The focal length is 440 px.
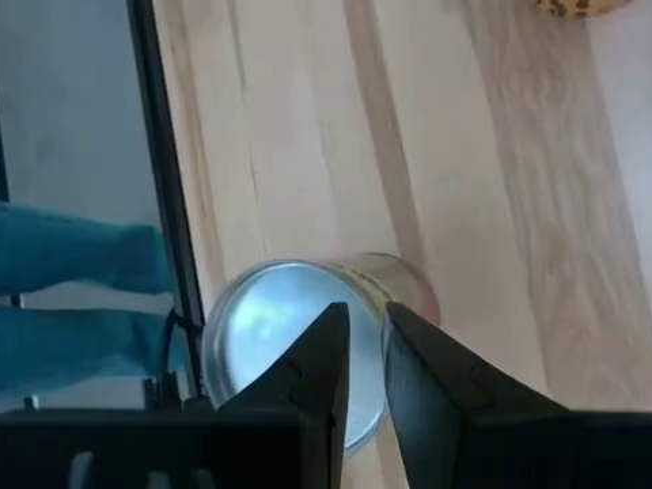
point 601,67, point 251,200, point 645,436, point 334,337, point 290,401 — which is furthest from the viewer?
point 251,200

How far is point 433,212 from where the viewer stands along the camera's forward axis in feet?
0.718

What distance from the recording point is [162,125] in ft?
0.932

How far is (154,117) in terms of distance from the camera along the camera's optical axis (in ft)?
0.940

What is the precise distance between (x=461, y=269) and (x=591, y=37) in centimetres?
11.6

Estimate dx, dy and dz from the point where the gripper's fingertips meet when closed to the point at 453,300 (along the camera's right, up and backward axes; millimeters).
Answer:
(52, -8, -108)

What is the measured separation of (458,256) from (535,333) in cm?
4.9

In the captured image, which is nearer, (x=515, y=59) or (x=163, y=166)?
(x=515, y=59)

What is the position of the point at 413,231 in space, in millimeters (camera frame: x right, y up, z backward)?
(44, 6, -223)

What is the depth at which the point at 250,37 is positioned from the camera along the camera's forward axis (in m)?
0.257

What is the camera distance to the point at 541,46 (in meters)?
0.198

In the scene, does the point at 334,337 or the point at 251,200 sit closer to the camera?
the point at 334,337

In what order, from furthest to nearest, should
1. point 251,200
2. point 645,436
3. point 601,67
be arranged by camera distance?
point 251,200
point 601,67
point 645,436

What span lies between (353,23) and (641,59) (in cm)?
13.2

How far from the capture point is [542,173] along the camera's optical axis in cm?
19.9

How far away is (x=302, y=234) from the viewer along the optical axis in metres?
0.247

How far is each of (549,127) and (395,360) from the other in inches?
6.19

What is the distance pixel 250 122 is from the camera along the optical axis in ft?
0.848

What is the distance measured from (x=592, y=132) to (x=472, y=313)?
0.315 feet

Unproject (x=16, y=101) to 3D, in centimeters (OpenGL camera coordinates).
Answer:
(-98.9, 45.9, -140.7)

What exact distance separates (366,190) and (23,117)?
1.569m

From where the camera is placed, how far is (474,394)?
0.207 ft

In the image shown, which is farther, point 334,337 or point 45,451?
point 334,337

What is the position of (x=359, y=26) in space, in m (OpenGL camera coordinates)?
(0.017, 0.114, -0.231)

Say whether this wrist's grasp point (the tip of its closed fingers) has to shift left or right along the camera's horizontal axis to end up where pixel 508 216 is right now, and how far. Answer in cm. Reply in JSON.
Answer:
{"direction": "right", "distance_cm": 7.4}

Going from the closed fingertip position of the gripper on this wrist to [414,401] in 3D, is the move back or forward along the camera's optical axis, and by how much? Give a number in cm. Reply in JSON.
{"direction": "back", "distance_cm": 3.0}

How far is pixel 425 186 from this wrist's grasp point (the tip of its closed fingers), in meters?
0.127
